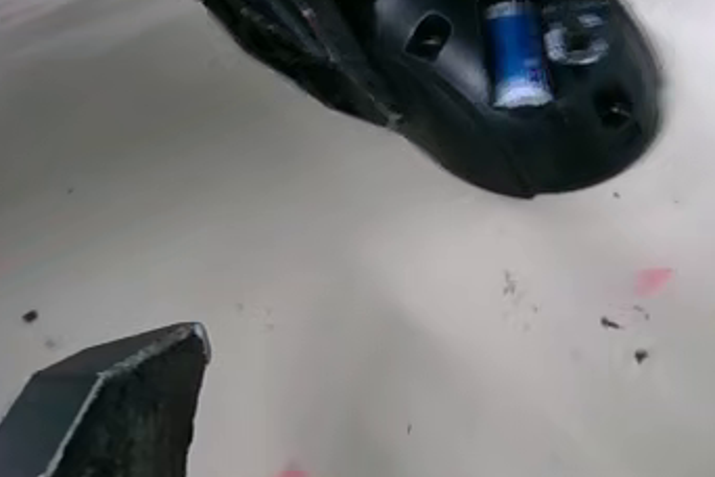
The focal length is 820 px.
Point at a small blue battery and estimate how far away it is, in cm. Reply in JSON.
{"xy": [515, 53], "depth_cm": 17.7}
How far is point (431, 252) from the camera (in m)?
0.174
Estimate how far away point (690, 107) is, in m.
0.191
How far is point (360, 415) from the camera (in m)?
0.151
